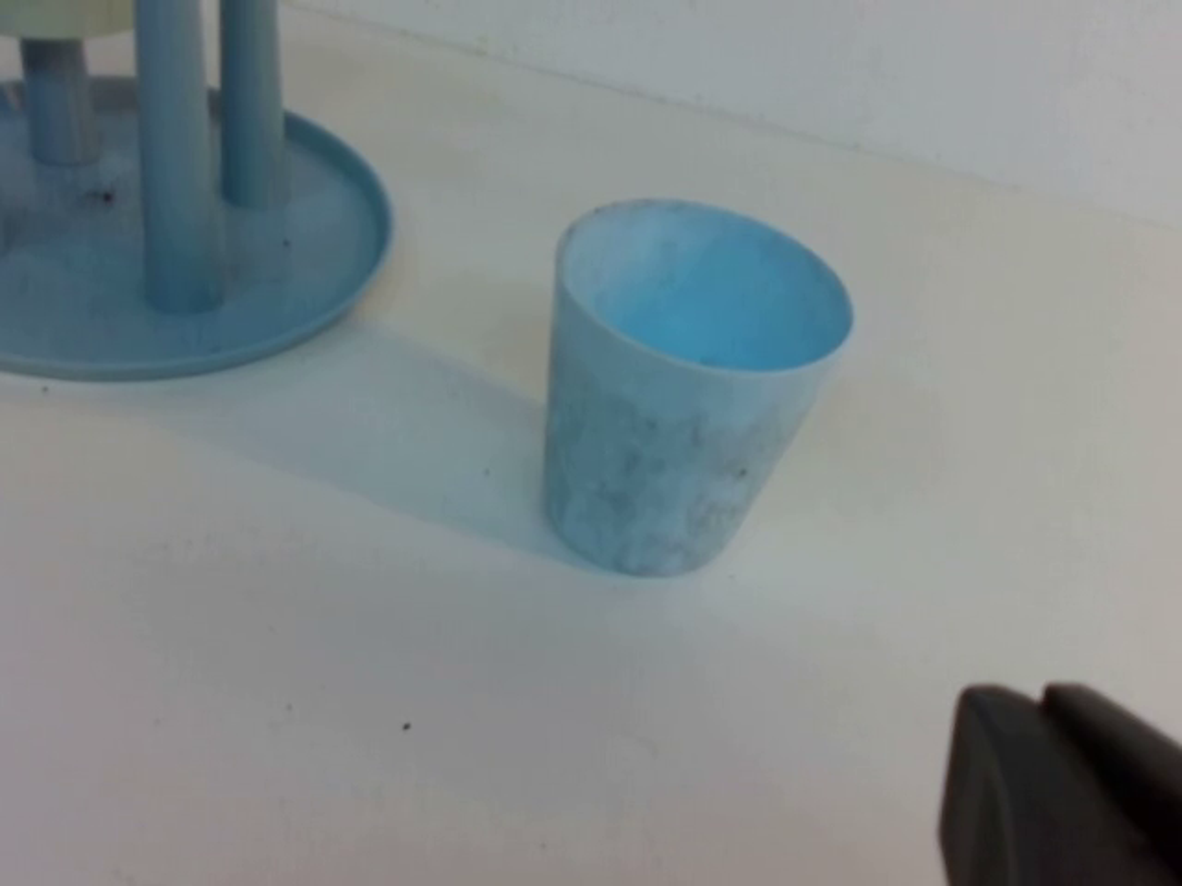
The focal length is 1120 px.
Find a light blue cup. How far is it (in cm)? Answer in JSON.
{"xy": [684, 388], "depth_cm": 26.6}
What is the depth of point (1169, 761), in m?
0.097
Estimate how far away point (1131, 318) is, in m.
0.507
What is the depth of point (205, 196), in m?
0.354
